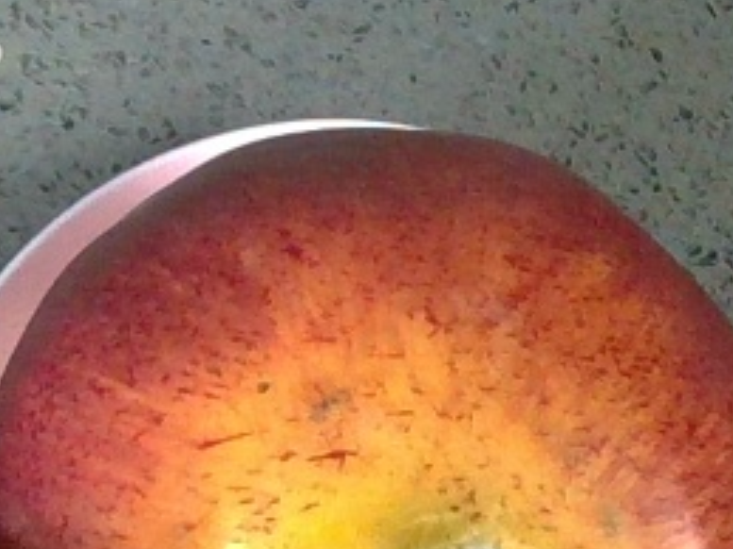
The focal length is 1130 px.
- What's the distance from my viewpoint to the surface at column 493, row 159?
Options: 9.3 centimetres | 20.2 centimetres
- 9.3 centimetres
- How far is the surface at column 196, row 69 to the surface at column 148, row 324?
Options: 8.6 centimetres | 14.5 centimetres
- 14.5 centimetres
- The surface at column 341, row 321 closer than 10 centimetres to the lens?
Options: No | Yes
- Yes
